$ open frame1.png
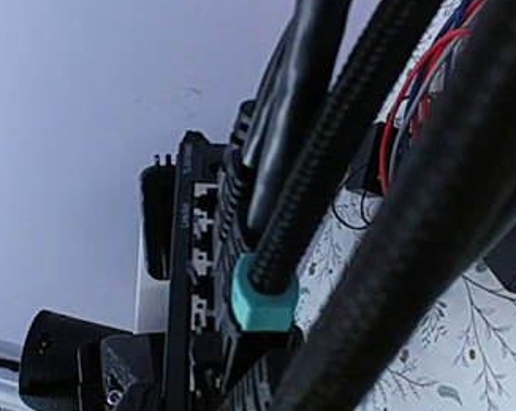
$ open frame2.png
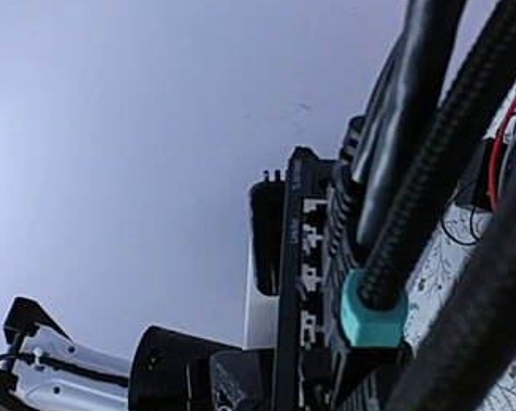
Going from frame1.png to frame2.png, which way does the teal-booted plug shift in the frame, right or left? Right.
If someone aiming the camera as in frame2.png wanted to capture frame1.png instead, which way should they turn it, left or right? Right.
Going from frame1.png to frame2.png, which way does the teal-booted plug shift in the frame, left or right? Right.
